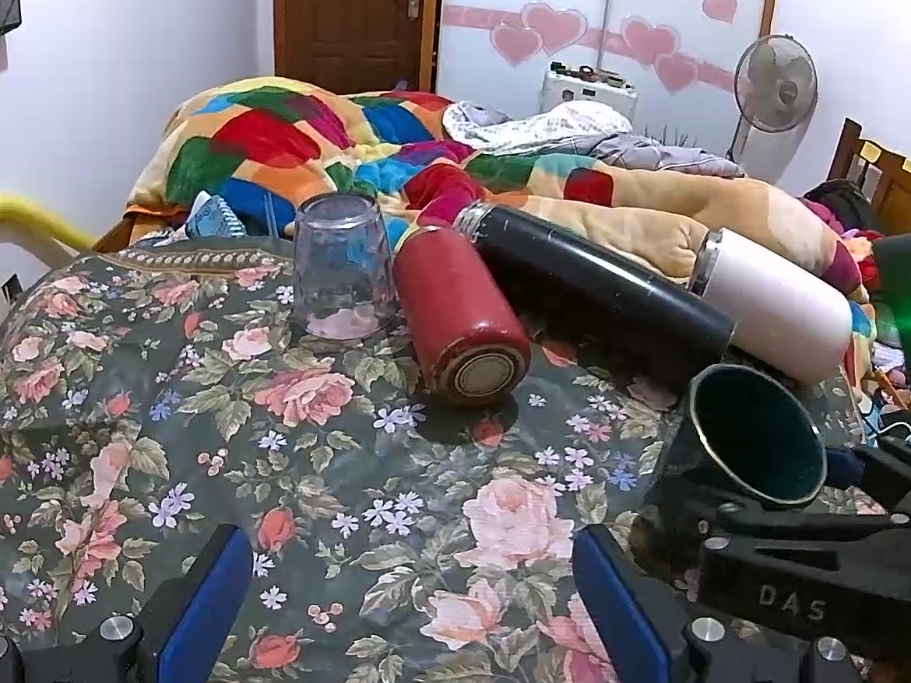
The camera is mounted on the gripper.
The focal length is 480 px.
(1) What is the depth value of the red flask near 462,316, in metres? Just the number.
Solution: 0.245
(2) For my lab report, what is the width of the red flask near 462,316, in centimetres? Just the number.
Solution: 5.7
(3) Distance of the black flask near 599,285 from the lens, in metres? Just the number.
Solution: 0.281
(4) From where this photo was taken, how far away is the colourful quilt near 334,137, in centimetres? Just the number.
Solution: 75.7
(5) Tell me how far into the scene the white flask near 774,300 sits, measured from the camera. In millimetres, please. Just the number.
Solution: 269
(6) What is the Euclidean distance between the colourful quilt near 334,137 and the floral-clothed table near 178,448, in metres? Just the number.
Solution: 0.713
